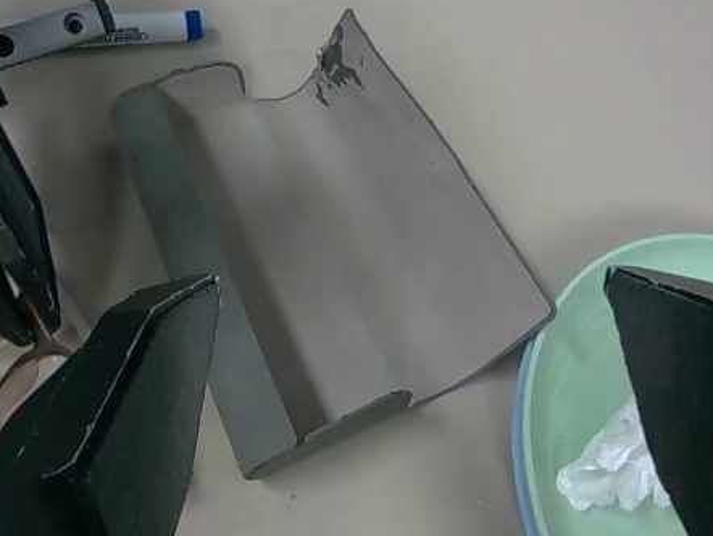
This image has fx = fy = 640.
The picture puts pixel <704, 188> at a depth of 30.2 centimetres.
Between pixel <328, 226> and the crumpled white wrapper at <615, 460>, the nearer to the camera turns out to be the crumpled white wrapper at <615, 460>.
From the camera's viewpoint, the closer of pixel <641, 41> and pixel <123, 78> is pixel <123, 78>.
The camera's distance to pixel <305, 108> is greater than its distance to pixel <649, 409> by 17.8 centimetres.
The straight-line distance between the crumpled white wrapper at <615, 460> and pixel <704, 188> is 16.1 centimetres.
